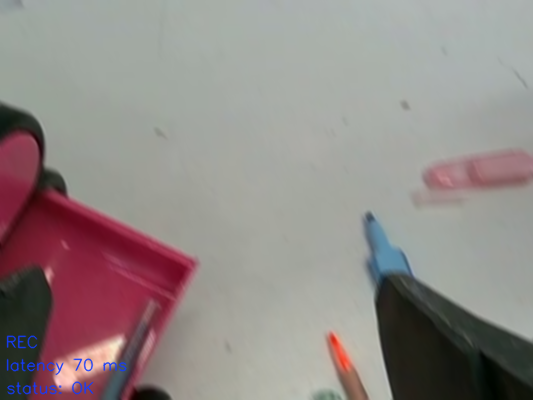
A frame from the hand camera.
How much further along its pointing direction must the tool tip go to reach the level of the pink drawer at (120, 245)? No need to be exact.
~126 mm

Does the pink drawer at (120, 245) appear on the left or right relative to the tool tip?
Left

